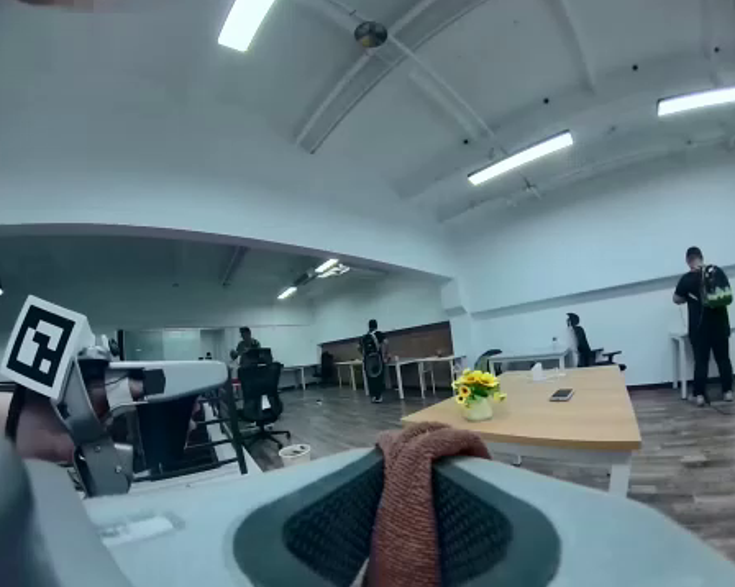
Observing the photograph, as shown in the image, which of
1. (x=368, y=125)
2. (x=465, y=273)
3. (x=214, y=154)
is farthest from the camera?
(x=465, y=273)

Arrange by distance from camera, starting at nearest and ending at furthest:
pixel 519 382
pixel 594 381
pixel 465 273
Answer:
pixel 594 381
pixel 519 382
pixel 465 273

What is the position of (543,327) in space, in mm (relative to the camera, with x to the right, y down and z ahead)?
(2686, 461, 3185)

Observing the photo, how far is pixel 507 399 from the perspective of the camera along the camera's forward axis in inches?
36.82

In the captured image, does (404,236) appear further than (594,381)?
Yes

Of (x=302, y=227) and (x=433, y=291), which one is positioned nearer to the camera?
(x=302, y=227)

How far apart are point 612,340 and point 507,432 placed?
337.1 centimetres

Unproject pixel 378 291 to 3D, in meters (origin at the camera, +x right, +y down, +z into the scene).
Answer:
(0.260, -0.065, 6.172)

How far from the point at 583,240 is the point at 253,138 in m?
4.287

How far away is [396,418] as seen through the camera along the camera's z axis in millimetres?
3212

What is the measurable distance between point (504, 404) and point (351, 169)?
10.644ft

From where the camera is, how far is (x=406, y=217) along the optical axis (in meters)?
3.712

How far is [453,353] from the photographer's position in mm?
4362

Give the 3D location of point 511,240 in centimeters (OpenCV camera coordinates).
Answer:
(228.3, -92.1, 359.2)

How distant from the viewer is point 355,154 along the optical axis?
3.075m

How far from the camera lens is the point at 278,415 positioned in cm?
267.2

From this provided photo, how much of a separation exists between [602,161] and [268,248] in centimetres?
418.5

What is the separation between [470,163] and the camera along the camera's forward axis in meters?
2.872

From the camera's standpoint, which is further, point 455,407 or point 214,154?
point 214,154

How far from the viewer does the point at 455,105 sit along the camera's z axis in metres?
2.292

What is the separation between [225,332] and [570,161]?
7392 millimetres

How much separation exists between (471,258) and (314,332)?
426.0 centimetres

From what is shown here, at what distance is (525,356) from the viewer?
2588mm
